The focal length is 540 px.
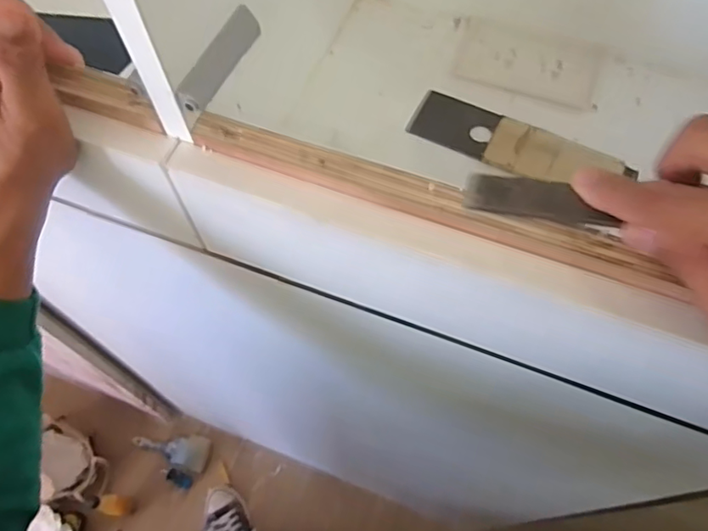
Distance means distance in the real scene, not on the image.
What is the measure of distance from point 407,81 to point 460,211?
21.7cm

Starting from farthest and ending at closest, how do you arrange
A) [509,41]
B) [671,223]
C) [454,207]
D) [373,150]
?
[509,41] → [373,150] → [454,207] → [671,223]

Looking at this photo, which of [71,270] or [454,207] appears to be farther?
[71,270]

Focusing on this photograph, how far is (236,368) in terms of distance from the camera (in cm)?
123.9

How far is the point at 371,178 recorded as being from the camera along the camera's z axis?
30.3cm

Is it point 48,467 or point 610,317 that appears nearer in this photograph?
point 610,317

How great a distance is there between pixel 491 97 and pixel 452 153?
0.074 meters

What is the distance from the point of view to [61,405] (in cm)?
142.9

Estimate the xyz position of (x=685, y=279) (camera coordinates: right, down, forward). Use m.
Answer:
(0.153, 0.006, 0.250)

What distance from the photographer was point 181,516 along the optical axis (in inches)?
54.68

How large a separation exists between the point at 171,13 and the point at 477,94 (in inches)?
10.59

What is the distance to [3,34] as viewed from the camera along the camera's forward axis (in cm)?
25.0

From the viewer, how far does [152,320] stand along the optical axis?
45.59 inches

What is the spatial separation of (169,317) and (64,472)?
1.939 feet

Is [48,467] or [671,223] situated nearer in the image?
[671,223]

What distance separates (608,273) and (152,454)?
4.710ft

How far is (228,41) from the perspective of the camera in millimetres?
317

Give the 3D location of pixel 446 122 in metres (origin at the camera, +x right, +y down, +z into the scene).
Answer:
(0.075, -0.117, 0.443)

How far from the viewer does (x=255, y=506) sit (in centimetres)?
140.6

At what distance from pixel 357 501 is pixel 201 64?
1.299 m

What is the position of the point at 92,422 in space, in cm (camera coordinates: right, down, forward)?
(-69.4, 41.6, 144.1)

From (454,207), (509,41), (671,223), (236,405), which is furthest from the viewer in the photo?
(236,405)

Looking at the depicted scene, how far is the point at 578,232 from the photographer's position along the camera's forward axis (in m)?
0.286
